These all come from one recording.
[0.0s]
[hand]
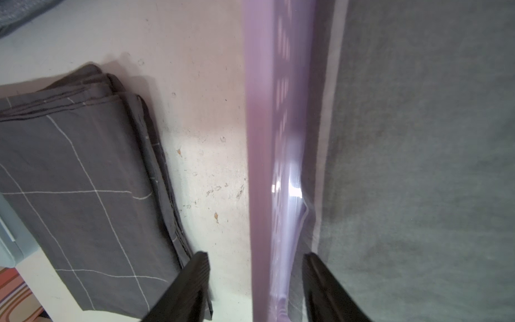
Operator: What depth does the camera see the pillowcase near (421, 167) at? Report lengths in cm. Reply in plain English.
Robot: The pillowcase near (421, 167) lies at roughly 9.1 cm from the camera.
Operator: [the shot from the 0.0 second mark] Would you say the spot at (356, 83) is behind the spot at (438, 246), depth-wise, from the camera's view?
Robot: No.
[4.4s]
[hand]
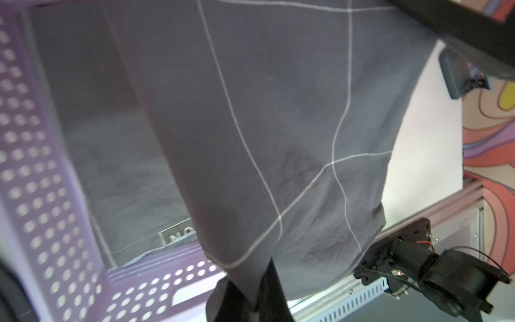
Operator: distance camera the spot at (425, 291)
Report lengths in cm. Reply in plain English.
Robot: Relative to the camera, the spot at (425, 291) sits at a depth of 32.1 cm.
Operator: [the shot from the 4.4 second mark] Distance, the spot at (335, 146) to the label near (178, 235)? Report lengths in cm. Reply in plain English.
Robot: Measured in 3D, the distance from the spot at (335, 146) to the label near (178, 235) is 24.8 cm.
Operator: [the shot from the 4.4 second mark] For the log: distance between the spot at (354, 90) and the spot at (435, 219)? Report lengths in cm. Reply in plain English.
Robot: In the real scene, the spot at (354, 90) and the spot at (435, 219) are separated by 54.1 cm, point to point.
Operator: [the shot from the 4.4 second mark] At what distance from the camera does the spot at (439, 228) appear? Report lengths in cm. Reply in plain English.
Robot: The spot at (439, 228) sits 44.6 cm from the camera.
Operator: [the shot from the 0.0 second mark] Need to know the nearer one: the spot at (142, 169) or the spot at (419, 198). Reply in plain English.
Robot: Of the spot at (142, 169) and the spot at (419, 198), nearest the camera position is the spot at (419, 198).
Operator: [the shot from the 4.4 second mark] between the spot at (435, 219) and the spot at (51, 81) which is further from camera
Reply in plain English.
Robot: When the spot at (435, 219) and the spot at (51, 81) are compared by camera distance, the farther is the spot at (435, 219).
